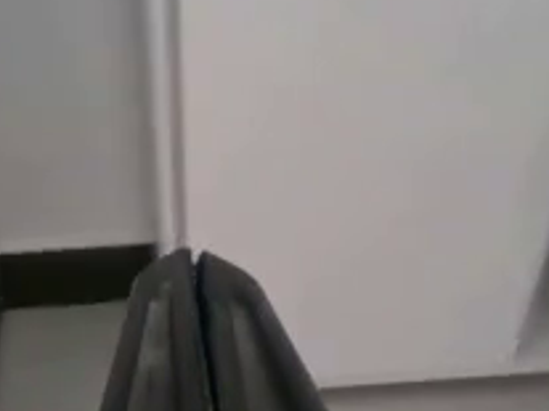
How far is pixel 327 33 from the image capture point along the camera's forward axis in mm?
480

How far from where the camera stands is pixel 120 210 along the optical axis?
844 mm

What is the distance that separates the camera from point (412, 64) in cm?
50.2

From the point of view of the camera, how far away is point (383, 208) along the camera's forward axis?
0.56 meters

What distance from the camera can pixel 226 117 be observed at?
1.642ft

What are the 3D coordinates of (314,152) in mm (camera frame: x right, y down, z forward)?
(20, -30, 524)

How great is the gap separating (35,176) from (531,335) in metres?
0.45

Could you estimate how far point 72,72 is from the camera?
759mm

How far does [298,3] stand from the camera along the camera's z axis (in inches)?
18.44

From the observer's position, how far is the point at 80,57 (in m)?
0.75

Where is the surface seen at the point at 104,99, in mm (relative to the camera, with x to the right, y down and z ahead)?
(-153, -95, 779)

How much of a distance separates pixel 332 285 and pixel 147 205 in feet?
1.02

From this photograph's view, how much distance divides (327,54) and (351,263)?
0.500ft

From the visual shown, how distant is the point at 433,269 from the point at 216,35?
0.23 m

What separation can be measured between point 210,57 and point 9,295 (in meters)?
0.49

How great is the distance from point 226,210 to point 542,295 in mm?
310

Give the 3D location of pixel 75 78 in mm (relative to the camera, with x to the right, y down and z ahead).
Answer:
(-176, -112, 763)

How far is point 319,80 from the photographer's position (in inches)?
19.57
